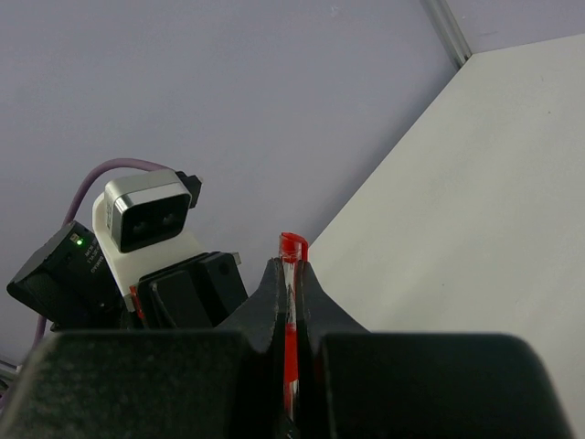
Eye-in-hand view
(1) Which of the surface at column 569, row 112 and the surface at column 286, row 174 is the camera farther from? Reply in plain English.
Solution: Probably the surface at column 286, row 174.
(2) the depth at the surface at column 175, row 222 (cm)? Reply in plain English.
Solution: It's roughly 22.0 cm from the lens.
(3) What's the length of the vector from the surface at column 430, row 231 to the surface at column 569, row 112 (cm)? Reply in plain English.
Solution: The distance is about 25.7 cm.
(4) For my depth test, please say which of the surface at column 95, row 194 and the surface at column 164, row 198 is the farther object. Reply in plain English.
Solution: The surface at column 95, row 194 is farther.
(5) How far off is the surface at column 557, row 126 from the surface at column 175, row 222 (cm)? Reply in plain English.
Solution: Looks like 55.0 cm.
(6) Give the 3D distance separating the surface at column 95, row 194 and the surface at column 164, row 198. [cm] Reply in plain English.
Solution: ~45.2 cm
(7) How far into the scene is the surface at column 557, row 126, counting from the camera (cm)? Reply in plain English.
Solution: It's about 50.7 cm away.
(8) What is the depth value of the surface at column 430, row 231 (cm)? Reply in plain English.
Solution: Depth: 54.0 cm.
